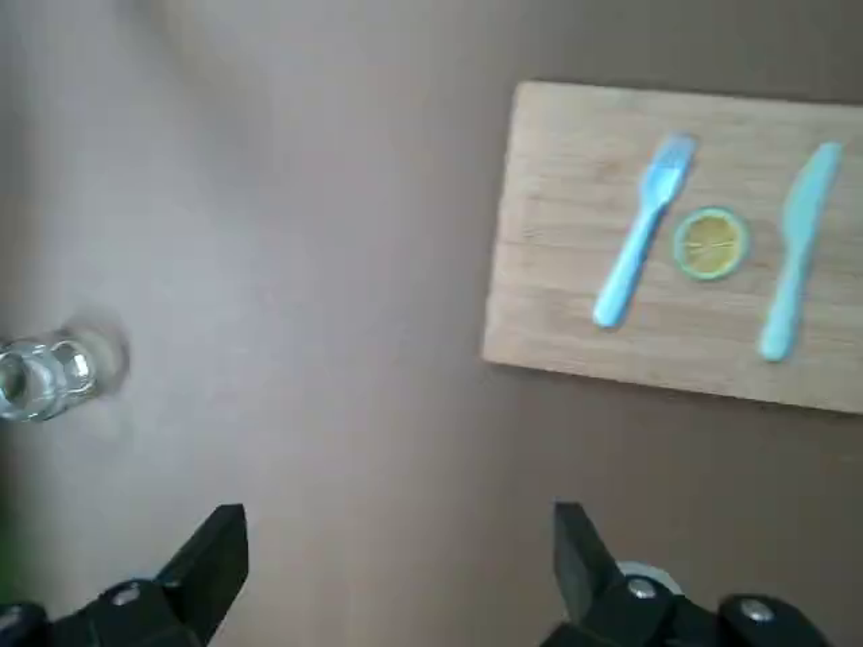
[request] How much approach distance remains between the fingertips and the cutting board seen at (567, 216)?
(A) 61 mm
(B) 179 mm
(C) 306 mm
(D) 104 mm
[reply] (C) 306 mm
[request] Compute the x-y correction (end-effector frame, no approach) needed to point the gripper at the cutting board seen at (567, 216).
(A) 122 mm right, 114 mm up
(B) 122 mm left, 114 mm up
(C) 122 mm right, 114 mm down
(D) 122 mm left, 114 mm down
[reply] (A) 122 mm right, 114 mm up
